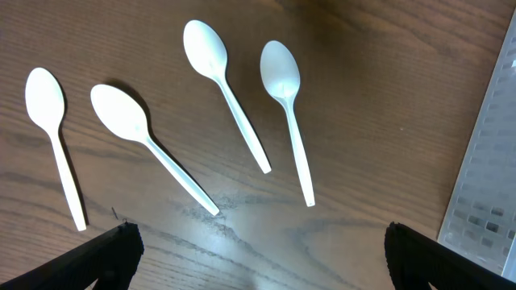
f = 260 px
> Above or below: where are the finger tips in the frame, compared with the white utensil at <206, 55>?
Below.
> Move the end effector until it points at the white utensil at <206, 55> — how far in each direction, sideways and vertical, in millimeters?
52 millimeters left; 39 millimeters up.
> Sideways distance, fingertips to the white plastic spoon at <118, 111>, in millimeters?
138 millimeters left.
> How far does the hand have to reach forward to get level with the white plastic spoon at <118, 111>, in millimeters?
Around 173 millimeters.
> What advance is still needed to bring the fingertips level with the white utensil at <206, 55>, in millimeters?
Around 198 millimeters.
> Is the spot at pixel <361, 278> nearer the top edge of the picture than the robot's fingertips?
No.
